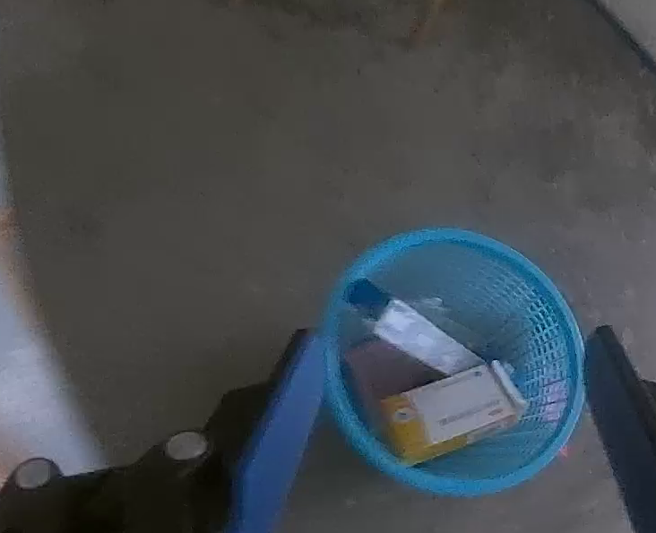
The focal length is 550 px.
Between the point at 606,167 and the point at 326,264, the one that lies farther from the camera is the point at 606,167.
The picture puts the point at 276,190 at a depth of 76.6 cm.
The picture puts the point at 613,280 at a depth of 77.7 cm.
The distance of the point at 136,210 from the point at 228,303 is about 18.4 cm.
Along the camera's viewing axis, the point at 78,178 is 73.0 cm out.
